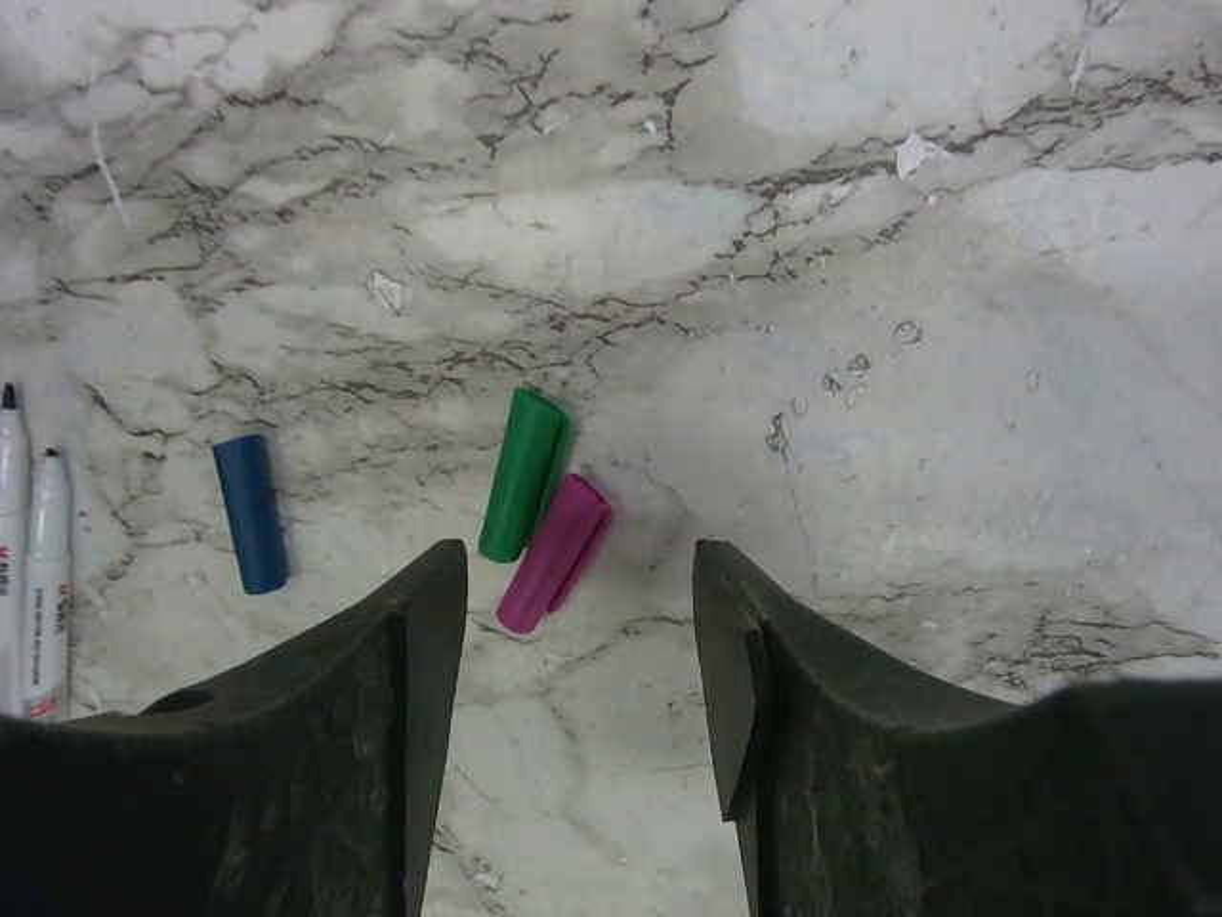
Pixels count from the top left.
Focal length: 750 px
Question: What length does the green cap at pixel (531, 459) have?
Answer: About 4.1 centimeters.

Question: How long is the blue cap at pixel (243, 467) in reality?
Answer: About 4.0 centimeters.

Question: I want to know how far the magenta cap at pixel (569, 533) is from the camera.
Answer: About 17.8 centimeters.

Question: Determine whether the magenta cap at pixel (569, 533) is narrower than 3.1 centimeters.
Answer: Yes.

Question: need width of the green cap at pixel (531, 459)
Answer: About 1.5 centimeters.

Question: distance the blue cap at pixel (243, 467) and the green cap at pixel (531, 459)
Answer: About 7.5 centimeters.

